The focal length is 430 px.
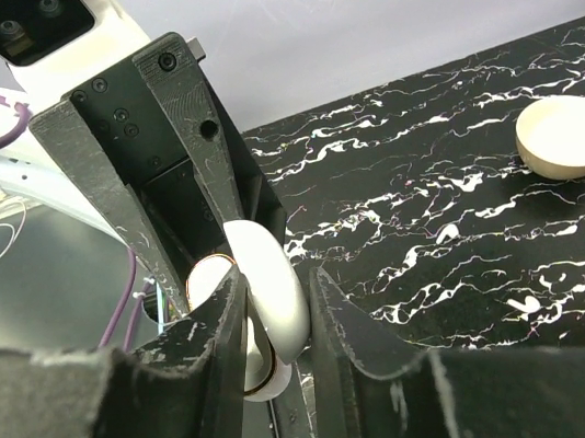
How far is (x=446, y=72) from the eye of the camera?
27.79 inches

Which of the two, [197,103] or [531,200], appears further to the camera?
[531,200]

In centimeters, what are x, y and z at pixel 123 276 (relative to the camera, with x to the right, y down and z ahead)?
(-25.1, 8.5, 63.2)

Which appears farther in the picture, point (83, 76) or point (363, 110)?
point (363, 110)

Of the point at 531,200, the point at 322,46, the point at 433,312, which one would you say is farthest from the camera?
the point at 322,46

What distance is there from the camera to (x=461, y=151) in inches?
24.31

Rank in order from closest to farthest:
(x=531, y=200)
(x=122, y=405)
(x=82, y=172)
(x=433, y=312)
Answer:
(x=122, y=405), (x=82, y=172), (x=433, y=312), (x=531, y=200)

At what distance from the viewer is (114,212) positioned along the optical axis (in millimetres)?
173

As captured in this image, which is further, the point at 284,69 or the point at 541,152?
the point at 284,69

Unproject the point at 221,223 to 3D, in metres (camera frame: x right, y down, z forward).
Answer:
(-0.028, 0.002, 0.169)

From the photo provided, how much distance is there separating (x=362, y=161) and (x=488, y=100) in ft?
0.710

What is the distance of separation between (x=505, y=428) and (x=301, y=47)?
714mm

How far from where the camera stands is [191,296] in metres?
0.156

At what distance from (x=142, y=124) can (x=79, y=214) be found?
0.320 meters

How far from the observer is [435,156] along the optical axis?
24.54 inches

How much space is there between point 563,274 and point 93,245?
655 mm

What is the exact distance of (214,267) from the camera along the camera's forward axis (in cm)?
15.8

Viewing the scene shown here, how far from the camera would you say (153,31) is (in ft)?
2.000

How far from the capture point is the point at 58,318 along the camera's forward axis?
0.616 meters

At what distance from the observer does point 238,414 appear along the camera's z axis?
9.9cm

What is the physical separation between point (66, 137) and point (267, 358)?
12.0 centimetres

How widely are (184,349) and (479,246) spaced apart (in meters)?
0.524

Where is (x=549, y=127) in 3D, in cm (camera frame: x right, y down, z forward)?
(33.5, -11.9, 56.0)
